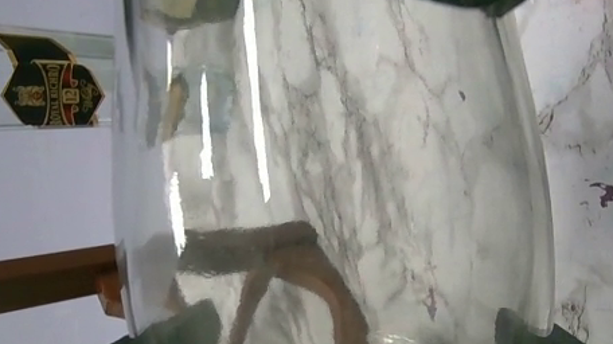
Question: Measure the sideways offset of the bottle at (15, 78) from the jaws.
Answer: Left 263mm

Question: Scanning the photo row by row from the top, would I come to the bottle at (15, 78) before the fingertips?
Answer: Yes

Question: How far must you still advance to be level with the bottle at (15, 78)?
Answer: Approx. 262mm

